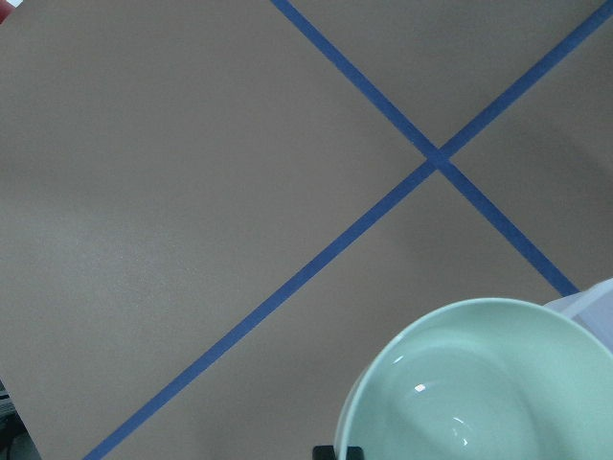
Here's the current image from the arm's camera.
Q1. What distance is pixel column 458, row 125 from the camera at? Give it in centimeters.
A1. 31.7 centimeters

Q2. Nearer to camera: pixel column 218, row 341, or pixel column 587, row 447?
A2. pixel column 587, row 447

Q3. Work out how far pixel column 431, row 19 is from the camera's viewpoint. Give it in centimeters.
A3. 33.2 centimeters

Q4. depth of pixel column 141, row 194
Give it in centimeters.
A4. 37.7 centimeters

